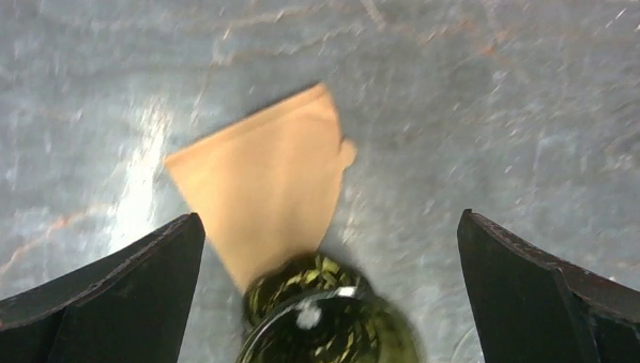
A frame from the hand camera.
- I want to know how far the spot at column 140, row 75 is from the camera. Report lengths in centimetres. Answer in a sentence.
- The camera depth at the spot at column 140, row 75 is 28.4 cm.
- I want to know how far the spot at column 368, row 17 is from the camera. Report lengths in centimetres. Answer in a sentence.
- The camera depth at the spot at column 368, row 17 is 30.3 cm.
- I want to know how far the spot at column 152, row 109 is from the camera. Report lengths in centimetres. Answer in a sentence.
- The camera depth at the spot at column 152, row 109 is 28.8 cm.
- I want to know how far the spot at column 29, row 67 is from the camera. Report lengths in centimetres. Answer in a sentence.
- The camera depth at the spot at column 29, row 67 is 27.3 cm.
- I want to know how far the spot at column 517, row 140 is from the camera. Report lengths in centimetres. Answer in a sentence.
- The camera depth at the spot at column 517, row 140 is 33.5 cm.
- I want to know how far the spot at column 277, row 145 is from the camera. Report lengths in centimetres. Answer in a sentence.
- The camera depth at the spot at column 277, row 145 is 30.3 cm.
